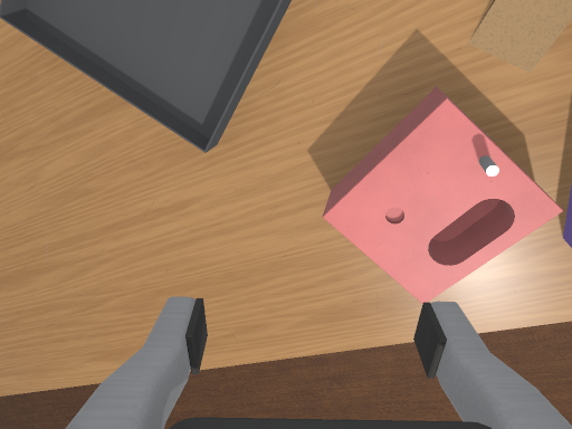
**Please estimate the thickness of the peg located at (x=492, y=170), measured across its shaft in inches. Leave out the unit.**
0.3

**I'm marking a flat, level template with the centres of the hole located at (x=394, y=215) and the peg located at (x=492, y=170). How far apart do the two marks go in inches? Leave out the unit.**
2.6

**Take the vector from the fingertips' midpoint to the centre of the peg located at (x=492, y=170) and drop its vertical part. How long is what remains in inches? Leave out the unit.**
3.3

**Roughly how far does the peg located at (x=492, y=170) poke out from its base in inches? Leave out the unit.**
0.7

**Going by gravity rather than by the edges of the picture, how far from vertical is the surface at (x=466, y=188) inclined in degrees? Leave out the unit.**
90

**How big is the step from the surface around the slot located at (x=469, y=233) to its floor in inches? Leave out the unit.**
1.4

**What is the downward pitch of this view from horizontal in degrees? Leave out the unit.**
61

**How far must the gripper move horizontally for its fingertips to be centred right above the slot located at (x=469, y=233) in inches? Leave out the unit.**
3.6

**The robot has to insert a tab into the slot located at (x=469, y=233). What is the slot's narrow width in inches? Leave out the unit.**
1.1

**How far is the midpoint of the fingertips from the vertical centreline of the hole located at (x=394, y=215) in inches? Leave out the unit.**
1.8

